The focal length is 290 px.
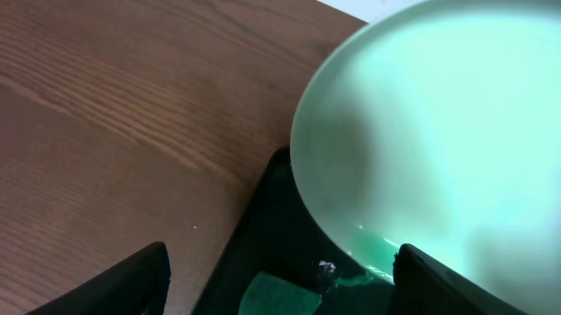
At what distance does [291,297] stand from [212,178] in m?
0.148

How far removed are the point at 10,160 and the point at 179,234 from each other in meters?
0.186

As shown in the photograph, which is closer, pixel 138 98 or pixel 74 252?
pixel 74 252

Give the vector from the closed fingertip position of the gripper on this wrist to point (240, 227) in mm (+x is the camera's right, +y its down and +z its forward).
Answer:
(-43, 39, 204)

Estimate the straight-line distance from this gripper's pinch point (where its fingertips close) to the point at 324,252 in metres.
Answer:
0.226

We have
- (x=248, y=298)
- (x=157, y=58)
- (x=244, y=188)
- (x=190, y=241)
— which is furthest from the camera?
(x=157, y=58)

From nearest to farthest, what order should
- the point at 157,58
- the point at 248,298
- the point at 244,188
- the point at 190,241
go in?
the point at 248,298 < the point at 190,241 < the point at 244,188 < the point at 157,58

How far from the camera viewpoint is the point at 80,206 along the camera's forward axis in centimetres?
28.1

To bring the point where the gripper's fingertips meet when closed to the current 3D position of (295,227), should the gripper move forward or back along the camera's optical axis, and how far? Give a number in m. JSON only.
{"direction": "forward", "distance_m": 0.215}

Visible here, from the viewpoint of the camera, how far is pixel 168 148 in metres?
0.322

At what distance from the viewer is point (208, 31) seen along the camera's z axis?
1.315 feet

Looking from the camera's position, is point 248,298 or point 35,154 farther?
point 35,154

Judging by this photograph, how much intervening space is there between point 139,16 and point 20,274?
33.2 centimetres

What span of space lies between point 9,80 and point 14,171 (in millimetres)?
114

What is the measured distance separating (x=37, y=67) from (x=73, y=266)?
0.780 ft

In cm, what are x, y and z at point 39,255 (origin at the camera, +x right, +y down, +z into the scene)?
(-22.3, 8.9, 25.8)

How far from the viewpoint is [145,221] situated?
287mm

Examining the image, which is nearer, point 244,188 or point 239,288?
point 239,288

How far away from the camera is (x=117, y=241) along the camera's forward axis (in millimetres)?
275

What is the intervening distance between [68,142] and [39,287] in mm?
143

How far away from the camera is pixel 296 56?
0.412 metres

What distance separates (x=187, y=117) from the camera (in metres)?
0.341

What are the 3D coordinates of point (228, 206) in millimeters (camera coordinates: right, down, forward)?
(-59, 52, 309)

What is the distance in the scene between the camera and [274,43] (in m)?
0.415

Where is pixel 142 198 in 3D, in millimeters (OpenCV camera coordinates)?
(-146, 42, 295)

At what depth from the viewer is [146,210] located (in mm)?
291

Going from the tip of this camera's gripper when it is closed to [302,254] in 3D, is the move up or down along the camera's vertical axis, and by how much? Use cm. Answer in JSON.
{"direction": "down", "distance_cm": 6.8}
